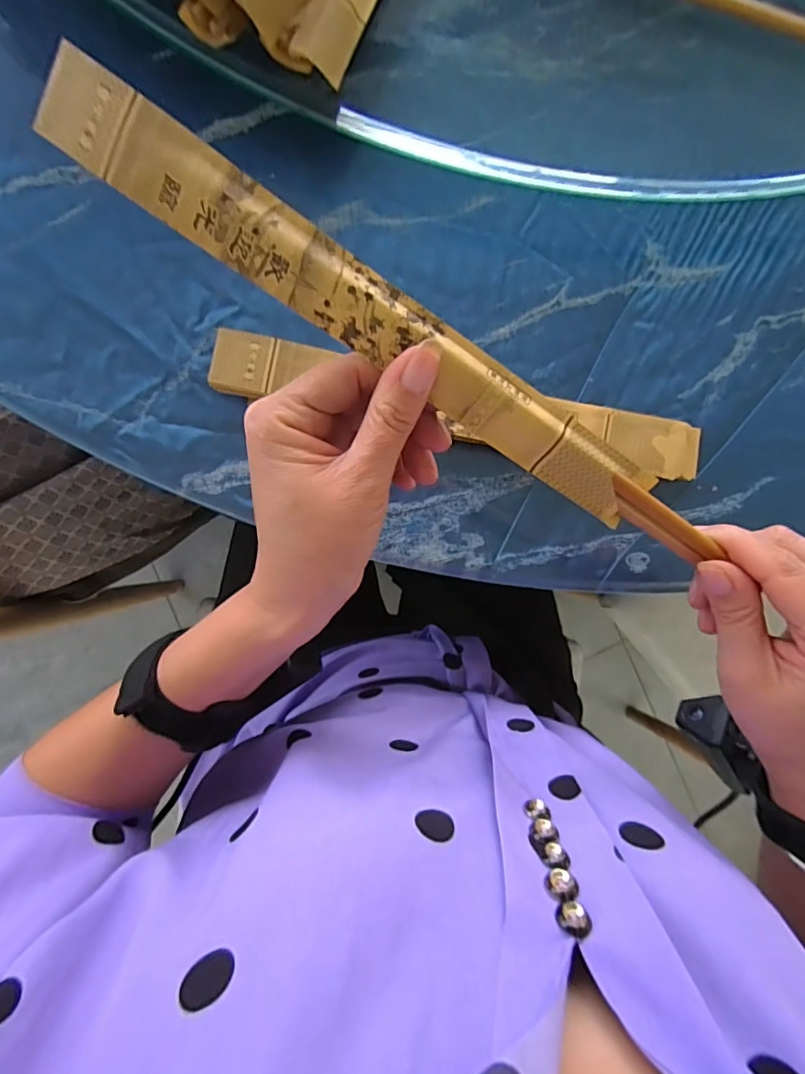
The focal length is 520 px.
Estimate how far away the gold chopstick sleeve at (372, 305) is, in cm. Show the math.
Opposite edges: (47, 82), (615, 498)
True size ≈ 26.8 cm
Apparent size = √((615 - 47)² + (498 - 82)²) = 704 px
Distance = focal length · true size / apparent size = 520 · 26.8 / 704 = 19.8 cm
